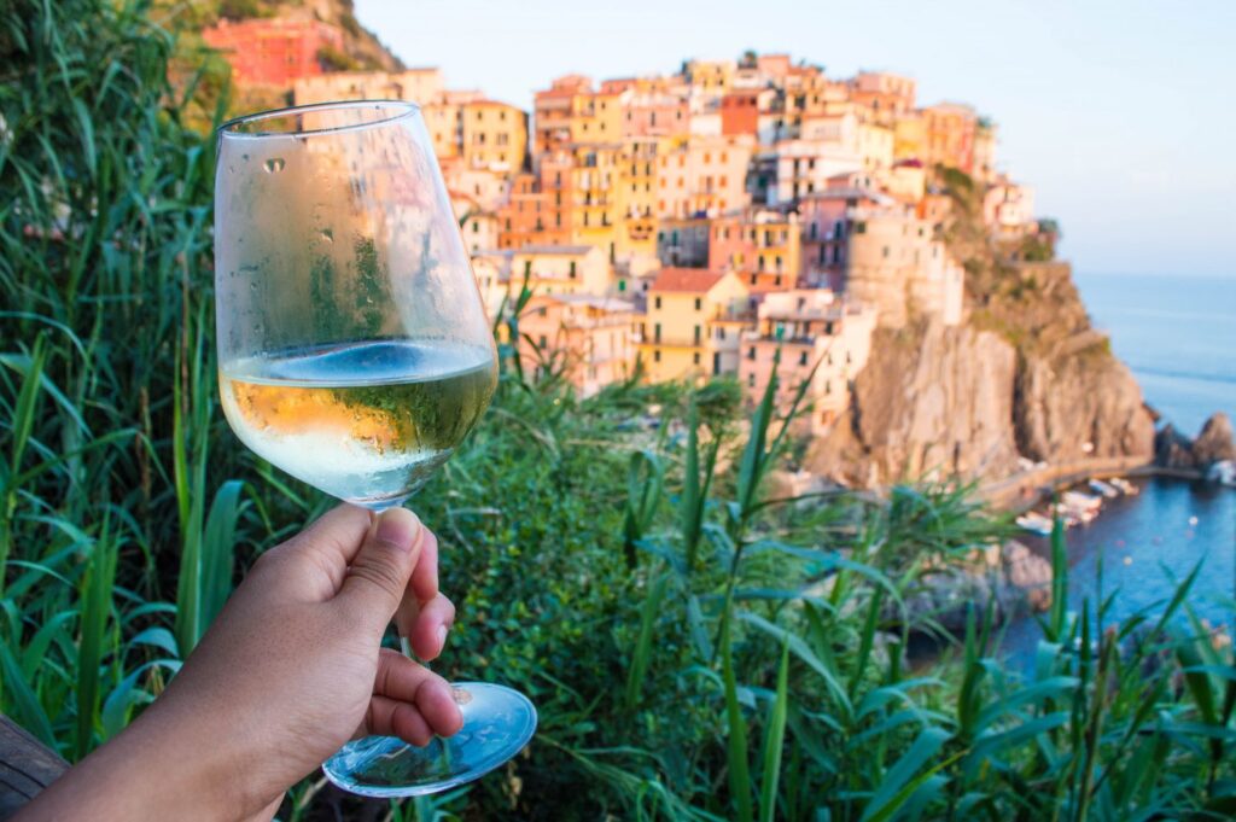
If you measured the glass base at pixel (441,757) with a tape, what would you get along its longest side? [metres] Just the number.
0.072
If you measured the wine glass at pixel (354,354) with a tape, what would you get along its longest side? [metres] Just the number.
0.203
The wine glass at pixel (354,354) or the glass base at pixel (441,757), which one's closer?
wine glass
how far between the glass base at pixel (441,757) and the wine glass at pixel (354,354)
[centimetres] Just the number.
15.2
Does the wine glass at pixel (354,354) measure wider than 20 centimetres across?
Nope.
